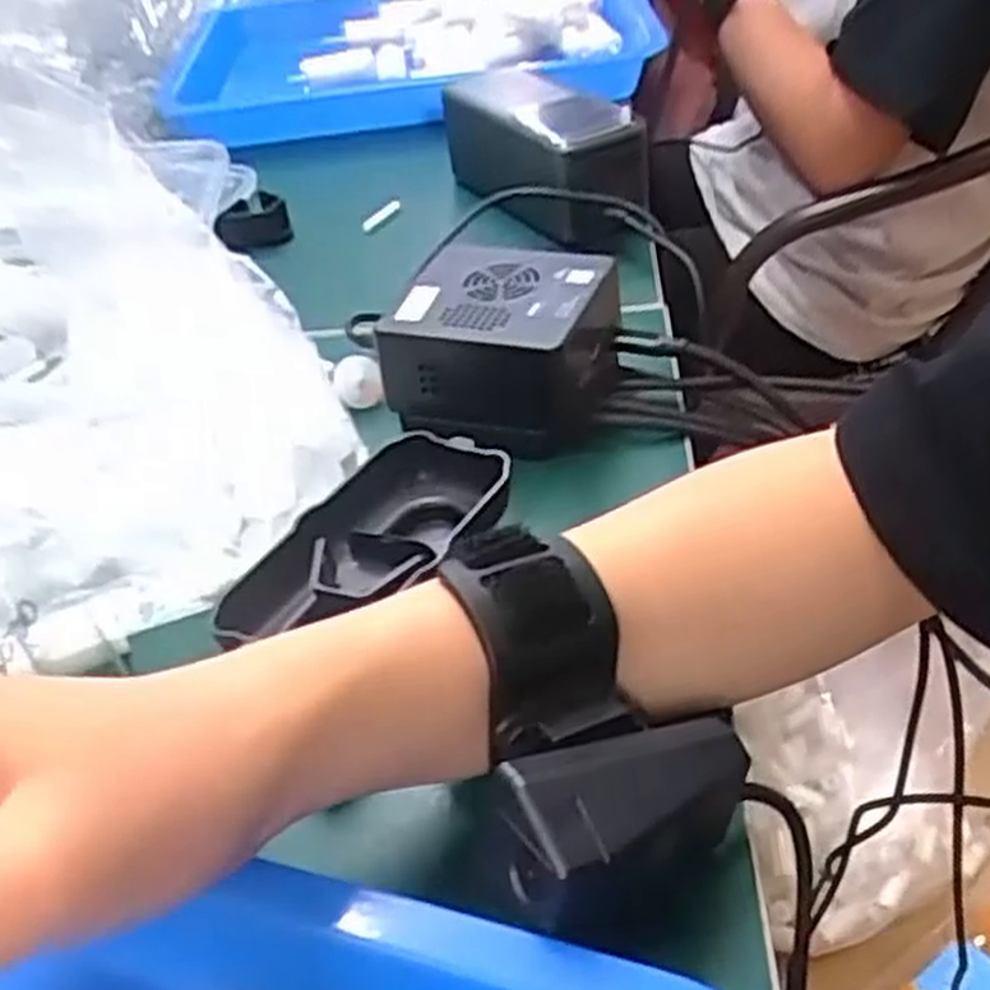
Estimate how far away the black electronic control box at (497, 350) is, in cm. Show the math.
Endpoints: (374, 347), (615, 347)
Actual size ≈ 9.6 cm
Size in the image = 615 − 374 = 241 px
Focal length ≈ 1010 px
Distance from the camera = focal length × actual size ÷ size in the image = 1010 × 9.6 ÷ 241 = 40.2 cm
